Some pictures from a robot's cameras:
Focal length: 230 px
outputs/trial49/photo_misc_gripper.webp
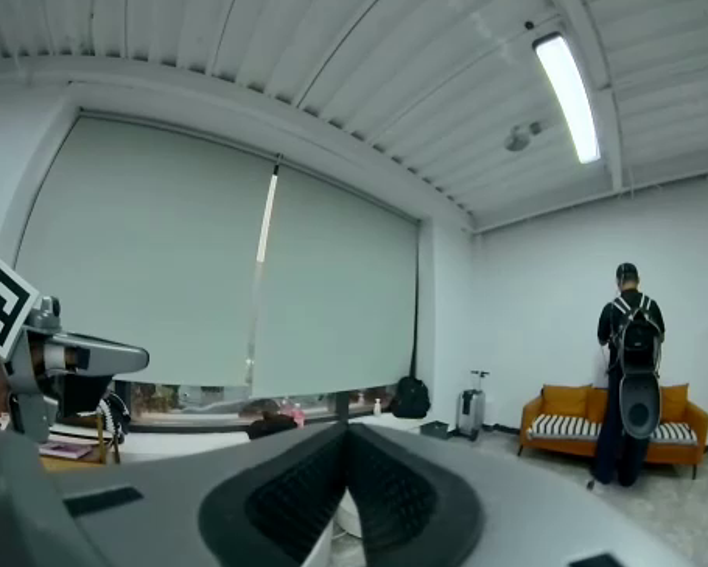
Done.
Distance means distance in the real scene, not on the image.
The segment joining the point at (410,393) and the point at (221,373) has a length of 1.68 m.
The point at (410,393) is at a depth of 2.10 m.
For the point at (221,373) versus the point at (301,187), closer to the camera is the point at (221,373).
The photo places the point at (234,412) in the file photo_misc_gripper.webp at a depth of 1.50 m.
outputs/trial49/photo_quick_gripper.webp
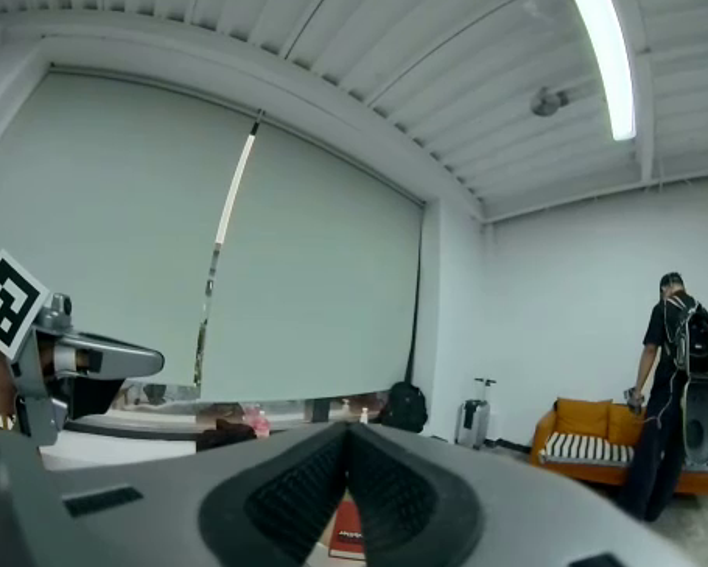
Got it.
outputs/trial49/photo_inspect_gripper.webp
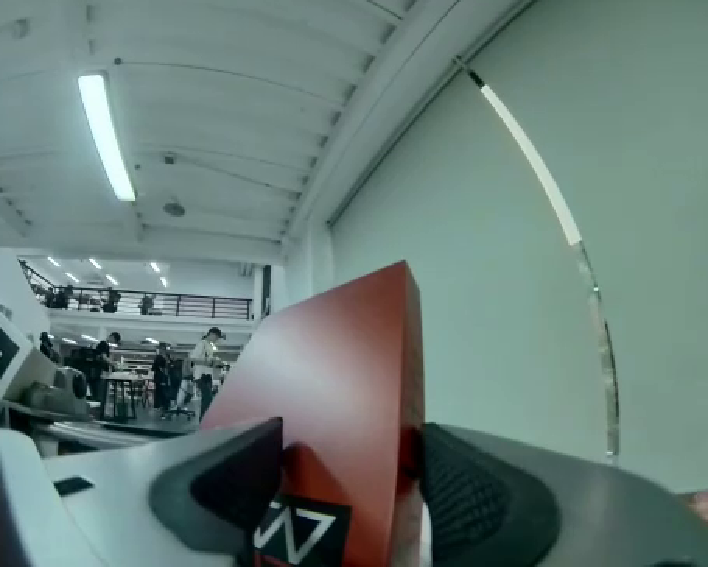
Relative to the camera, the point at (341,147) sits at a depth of 1.65 m.
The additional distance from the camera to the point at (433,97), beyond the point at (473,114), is 0.24 m.
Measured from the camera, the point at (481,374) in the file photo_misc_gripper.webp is 2.57 m away.
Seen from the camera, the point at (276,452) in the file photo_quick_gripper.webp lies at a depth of 0.07 m.
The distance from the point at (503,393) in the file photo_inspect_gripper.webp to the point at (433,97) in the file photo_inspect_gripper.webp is 1.55 m.
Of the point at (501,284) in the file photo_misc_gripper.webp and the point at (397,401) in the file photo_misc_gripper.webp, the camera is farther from the point at (501,284) in the file photo_misc_gripper.webp.
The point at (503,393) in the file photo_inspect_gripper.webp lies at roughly 0.69 m from the camera.
